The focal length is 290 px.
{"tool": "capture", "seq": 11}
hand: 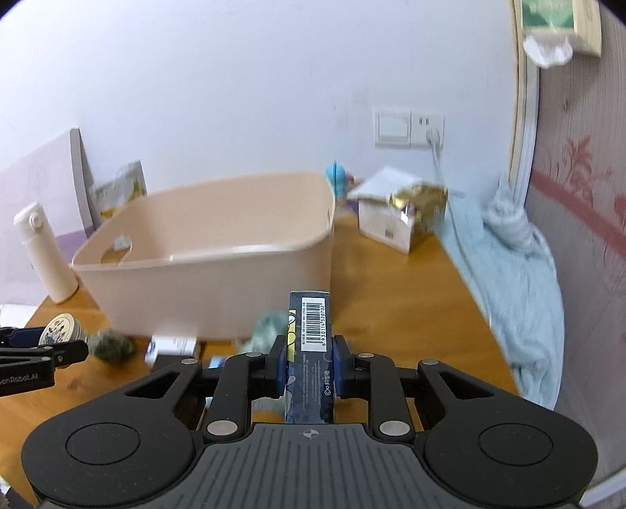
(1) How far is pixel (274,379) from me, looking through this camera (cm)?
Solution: 9.1 centimeters
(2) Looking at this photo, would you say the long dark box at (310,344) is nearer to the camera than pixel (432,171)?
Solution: yes
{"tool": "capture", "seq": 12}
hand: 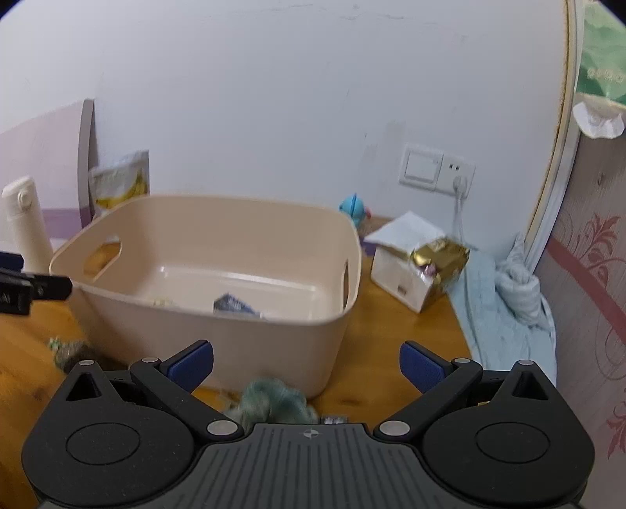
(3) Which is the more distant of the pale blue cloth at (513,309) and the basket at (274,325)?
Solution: the pale blue cloth
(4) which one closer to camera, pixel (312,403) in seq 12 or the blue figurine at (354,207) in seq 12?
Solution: pixel (312,403) in seq 12
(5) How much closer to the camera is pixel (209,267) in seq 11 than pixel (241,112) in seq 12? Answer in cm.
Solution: 31.5 centimeters
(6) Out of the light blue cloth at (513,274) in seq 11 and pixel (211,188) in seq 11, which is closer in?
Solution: pixel (211,188) in seq 11
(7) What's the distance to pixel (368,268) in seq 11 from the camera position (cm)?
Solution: 38.9 centimeters
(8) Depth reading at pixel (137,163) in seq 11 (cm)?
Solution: 47.8 centimeters
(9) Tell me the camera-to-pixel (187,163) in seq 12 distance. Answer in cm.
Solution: 60.4 centimeters
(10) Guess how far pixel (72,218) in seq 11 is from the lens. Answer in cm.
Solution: 60.2 centimeters
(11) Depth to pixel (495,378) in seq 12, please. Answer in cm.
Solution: 7.8 centimeters
